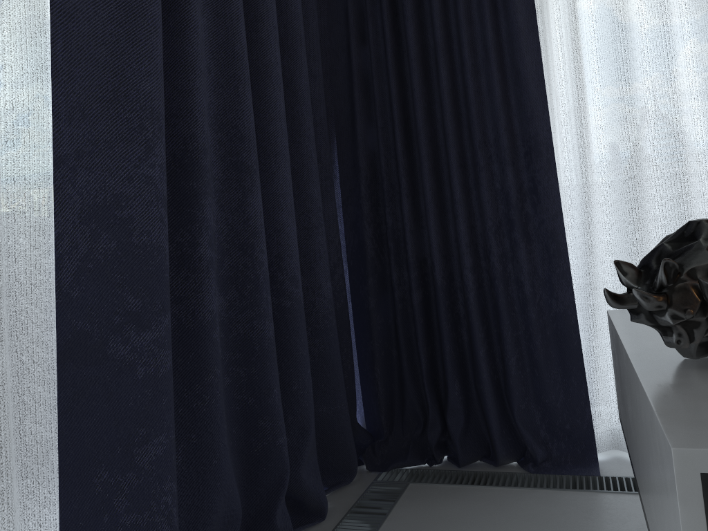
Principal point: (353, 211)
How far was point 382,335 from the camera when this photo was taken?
1.94 meters

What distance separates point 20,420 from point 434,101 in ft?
4.80

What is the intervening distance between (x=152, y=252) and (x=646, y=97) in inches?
58.5

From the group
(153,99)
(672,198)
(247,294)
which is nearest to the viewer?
(153,99)

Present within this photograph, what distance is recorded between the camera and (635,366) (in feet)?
2.14

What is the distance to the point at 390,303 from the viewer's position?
1986 millimetres

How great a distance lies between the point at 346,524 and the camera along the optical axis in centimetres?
149

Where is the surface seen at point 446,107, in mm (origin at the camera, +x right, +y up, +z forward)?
(279, 313, 1847)

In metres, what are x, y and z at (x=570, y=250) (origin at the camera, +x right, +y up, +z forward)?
(0.66, -0.12, 1.87)

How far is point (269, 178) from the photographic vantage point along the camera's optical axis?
4.90ft

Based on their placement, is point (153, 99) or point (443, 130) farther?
point (443, 130)

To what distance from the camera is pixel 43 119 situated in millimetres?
901

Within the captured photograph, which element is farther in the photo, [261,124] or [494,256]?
[494,256]

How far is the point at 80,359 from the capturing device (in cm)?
91

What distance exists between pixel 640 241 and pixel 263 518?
4.09 feet

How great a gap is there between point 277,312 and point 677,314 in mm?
1044

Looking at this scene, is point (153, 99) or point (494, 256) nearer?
point (153, 99)

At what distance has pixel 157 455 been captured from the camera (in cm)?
100

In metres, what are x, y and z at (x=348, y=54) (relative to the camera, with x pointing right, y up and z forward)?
(-0.02, 0.52, 2.02)

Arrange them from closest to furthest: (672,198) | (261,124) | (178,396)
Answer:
(178,396) → (261,124) → (672,198)

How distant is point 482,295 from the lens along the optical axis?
6.11ft

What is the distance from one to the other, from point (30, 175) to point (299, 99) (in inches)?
35.4

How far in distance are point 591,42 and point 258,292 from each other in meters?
1.30
